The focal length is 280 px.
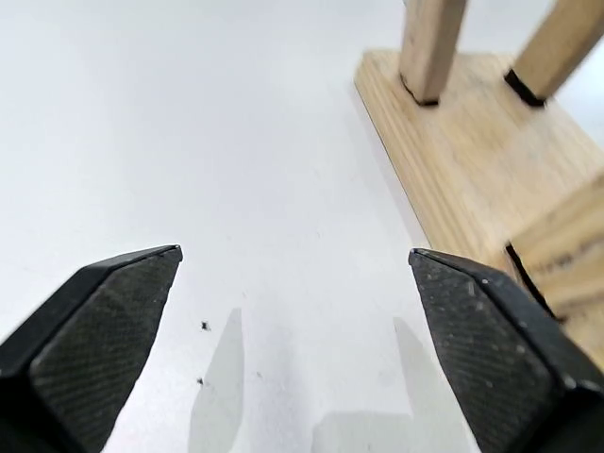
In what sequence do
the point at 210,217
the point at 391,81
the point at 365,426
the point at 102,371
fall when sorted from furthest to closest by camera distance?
the point at 391,81, the point at 210,217, the point at 365,426, the point at 102,371

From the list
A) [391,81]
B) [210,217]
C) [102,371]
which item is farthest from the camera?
[391,81]

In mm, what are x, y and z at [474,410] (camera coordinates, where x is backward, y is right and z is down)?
(-65, 39, 38)

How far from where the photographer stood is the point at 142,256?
0.080m

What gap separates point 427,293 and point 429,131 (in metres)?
0.140

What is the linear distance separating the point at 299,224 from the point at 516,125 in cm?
17.4

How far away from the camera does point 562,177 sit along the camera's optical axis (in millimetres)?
179

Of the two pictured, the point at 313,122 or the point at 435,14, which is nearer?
the point at 435,14

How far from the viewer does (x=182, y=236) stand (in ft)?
0.497

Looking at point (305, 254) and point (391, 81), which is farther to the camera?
point (391, 81)

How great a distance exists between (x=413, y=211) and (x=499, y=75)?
0.489 ft

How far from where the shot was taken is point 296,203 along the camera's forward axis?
171 millimetres

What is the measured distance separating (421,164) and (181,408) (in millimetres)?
182

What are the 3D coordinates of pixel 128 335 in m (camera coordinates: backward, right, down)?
(-0.072, -0.043, 0.024)

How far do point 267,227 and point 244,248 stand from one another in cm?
1.8

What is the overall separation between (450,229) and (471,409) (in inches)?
4.37

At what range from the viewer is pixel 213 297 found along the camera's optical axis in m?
0.138

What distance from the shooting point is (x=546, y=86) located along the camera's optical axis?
204mm

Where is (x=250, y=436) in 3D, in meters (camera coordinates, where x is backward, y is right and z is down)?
(-0.113, -0.020, 0.077)

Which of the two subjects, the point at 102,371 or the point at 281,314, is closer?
the point at 102,371

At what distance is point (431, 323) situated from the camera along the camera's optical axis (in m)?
0.085

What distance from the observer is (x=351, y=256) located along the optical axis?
0.159 meters

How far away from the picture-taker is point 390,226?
17.5cm
